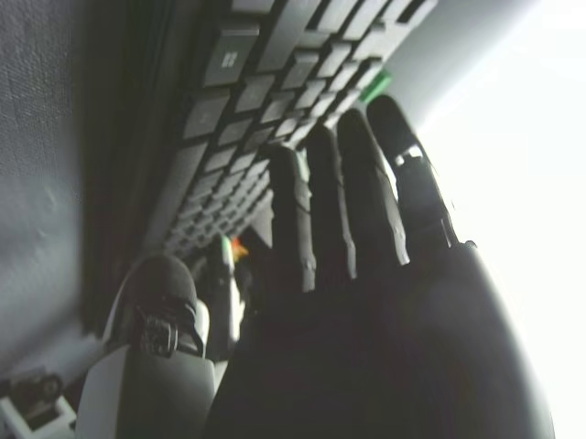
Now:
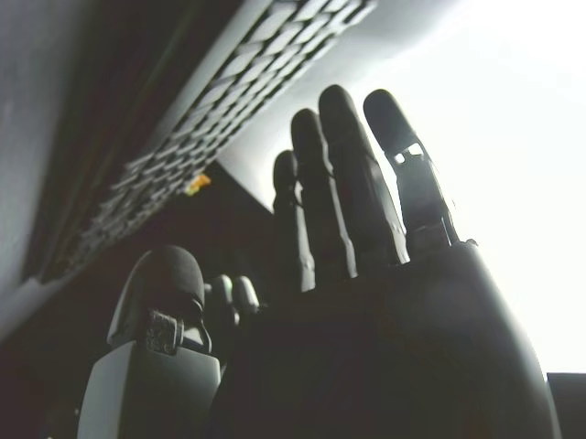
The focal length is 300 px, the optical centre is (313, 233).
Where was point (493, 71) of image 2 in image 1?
[504, 144]
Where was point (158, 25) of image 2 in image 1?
[121, 200]
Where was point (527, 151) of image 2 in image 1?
[560, 217]
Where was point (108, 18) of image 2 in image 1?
[94, 198]
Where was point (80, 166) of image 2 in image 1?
[102, 269]
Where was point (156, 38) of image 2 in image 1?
[121, 206]
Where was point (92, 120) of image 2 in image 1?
[103, 244]
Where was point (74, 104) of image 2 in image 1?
[89, 237]
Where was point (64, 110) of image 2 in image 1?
[82, 242]
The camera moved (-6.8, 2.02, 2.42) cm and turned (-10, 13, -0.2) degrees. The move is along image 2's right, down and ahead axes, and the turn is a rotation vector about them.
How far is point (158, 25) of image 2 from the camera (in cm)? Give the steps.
In image 1: (121, 200)
Lens distortion: small
Without the rotation = (121, 200) rotated by (10, -13, 0.2) degrees = (-5, 131)
Shift in x = -5 - 158 = -163 px
Pixels from centre = -5 - 313 = -318 px
Depth = (focal length * move right - pixels from centre * move ahead) / shift = (300 * (-6.8) - (-318) * 2.42) / (-163) = (-2040 - (-769.56)) / (-163) = -1270.44 / (-163) = 7.8 cm
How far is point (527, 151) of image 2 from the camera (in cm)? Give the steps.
In image 1: (560, 217)
Lens distortion: small
Without the rotation = (560, 217) rotated by (10, -13, 0.2) degrees = (466, 170)
Shift in x = 466 - 527 = -61 px
Pixels from centre = 466 - 313 = 153 px
Depth = (focal length * move right - pixels from centre * move ahead) / shift = (300 * (-6.8) - 153 * 2.42) / (-61) = (-2040 - 370.26) / (-61) = -2410.26 / (-61) = 39.5 cm
